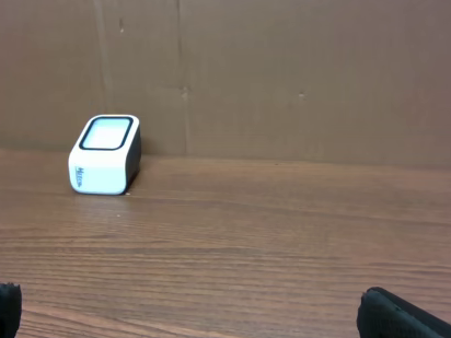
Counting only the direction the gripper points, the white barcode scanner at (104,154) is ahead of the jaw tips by 15.9 inches.
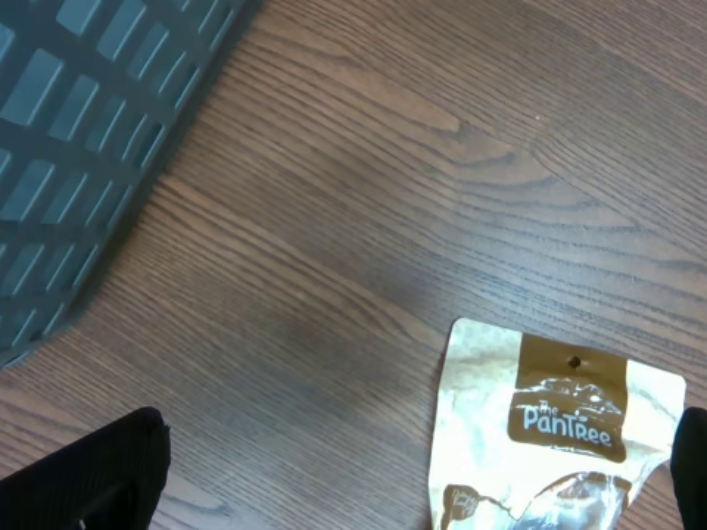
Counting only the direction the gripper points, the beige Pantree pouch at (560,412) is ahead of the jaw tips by 5.7 inches.
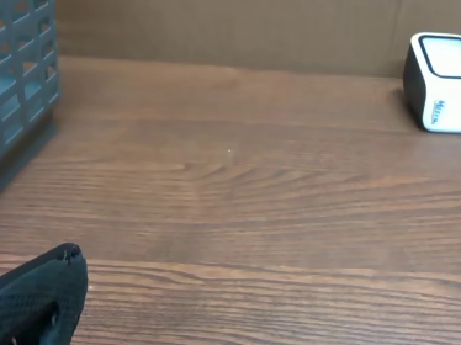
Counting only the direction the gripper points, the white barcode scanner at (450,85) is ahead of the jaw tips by 14.5 inches.
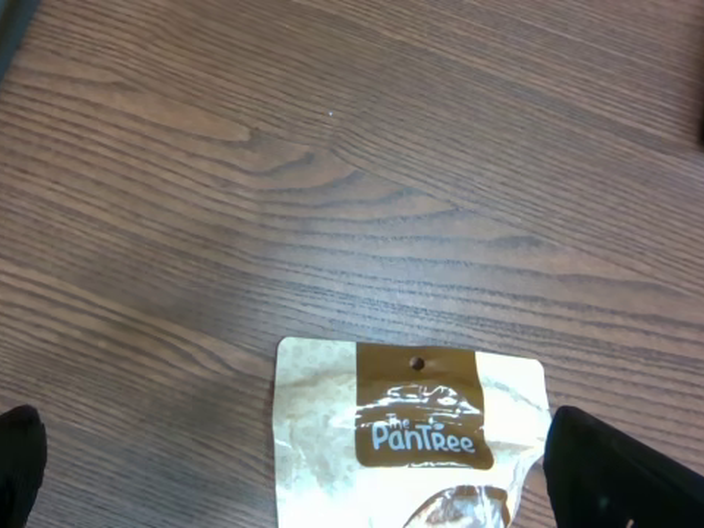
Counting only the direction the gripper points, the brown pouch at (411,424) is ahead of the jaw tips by 4.5 inches.
